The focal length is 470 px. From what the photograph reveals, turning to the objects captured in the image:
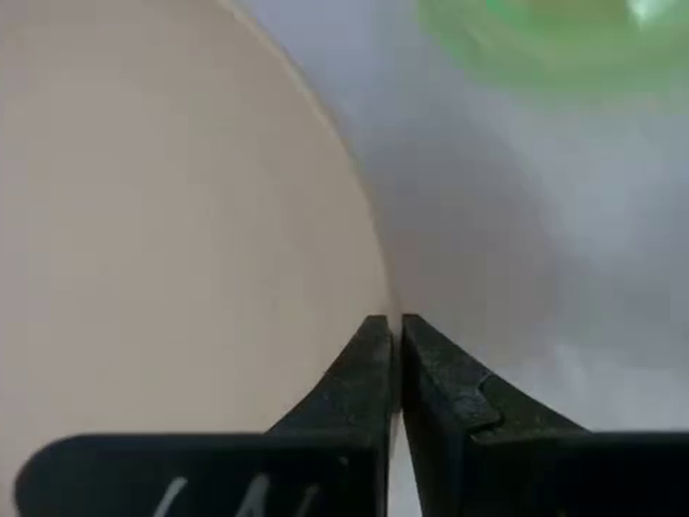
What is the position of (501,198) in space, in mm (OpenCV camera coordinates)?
(54, -20, 158)

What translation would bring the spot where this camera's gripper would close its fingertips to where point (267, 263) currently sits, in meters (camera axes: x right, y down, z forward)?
(-0.033, -0.019, 0.019)

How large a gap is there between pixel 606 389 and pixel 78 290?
169 millimetres

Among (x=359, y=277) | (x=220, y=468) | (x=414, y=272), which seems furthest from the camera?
(x=414, y=272)

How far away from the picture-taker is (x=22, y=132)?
14.3 cm

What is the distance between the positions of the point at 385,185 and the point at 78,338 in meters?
0.120

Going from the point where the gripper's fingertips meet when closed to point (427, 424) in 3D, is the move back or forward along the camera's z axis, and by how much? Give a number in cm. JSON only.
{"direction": "back", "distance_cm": 3.1}

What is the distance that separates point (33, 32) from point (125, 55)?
0.102 ft

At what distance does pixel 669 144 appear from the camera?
13.1cm

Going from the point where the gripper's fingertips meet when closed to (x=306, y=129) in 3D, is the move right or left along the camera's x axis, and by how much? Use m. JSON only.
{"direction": "left", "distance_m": 0.022}

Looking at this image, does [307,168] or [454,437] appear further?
[307,168]

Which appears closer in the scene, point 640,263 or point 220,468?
point 220,468

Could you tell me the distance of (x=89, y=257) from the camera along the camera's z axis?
0.144 m

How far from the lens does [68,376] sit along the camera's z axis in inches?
5.97

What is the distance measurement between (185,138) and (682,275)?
0.479 ft

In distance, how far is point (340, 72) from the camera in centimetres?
19.2

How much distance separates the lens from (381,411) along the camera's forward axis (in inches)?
2.51

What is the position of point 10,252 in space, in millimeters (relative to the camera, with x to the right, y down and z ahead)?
(-108, -2, 151)

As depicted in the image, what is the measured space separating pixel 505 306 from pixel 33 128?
0.161 m

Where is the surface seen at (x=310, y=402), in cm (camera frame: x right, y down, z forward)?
(-0.5, 2.0, 6.6)

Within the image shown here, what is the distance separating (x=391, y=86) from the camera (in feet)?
0.589

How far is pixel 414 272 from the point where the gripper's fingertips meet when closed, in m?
0.069

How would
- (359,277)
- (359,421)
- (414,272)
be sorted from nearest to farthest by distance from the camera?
(359,421), (359,277), (414,272)

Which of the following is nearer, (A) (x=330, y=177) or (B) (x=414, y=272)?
(A) (x=330, y=177)

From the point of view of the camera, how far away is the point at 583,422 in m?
0.147

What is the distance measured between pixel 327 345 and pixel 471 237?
7.0cm

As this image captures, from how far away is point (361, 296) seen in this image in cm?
11.8
